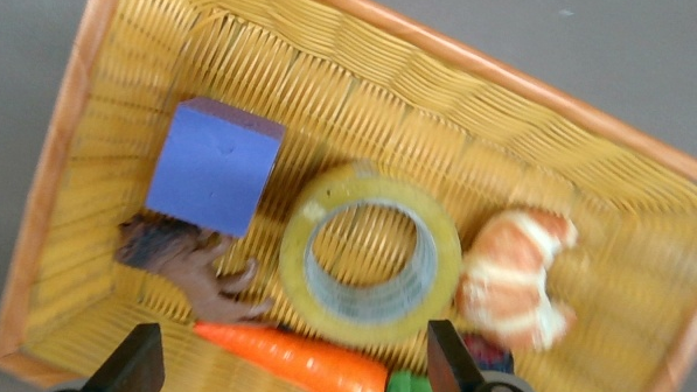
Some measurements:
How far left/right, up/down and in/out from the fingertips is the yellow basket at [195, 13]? 2.7 in to the left, 5.5 in up and 5.3 in forward to get there.
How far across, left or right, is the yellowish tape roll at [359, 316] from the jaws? Maybe 1.3 in to the right.
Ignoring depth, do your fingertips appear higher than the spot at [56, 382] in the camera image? Yes.
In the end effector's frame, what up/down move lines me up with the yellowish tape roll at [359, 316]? The TCP, moving up or down in the gripper's own frame to center on the yellowish tape roll at [359, 316], needs to go 2.2 in down.
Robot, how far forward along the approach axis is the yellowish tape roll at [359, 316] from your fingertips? Approx. 4.9 in.
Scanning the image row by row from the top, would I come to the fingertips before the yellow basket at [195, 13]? No.
